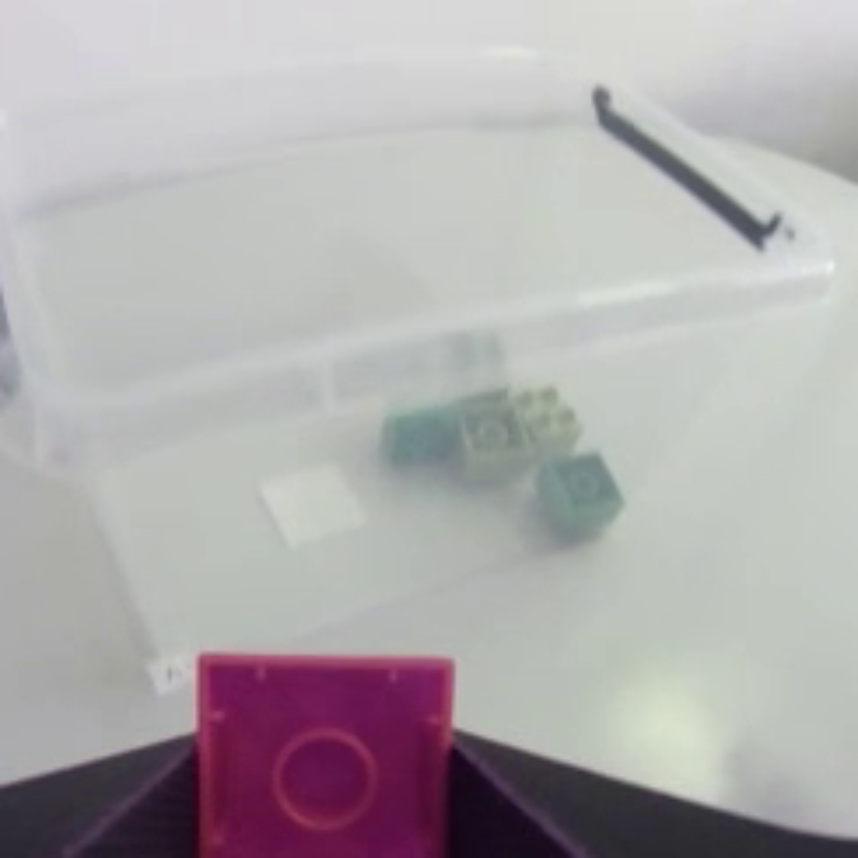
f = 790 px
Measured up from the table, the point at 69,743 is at 0.000 meters.
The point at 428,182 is 0.112 meters above the table.
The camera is 0.291 meters above the table.
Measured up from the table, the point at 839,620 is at 0.000 meters.
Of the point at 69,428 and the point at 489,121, the point at 69,428 is higher.
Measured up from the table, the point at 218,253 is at 0.097 meters.
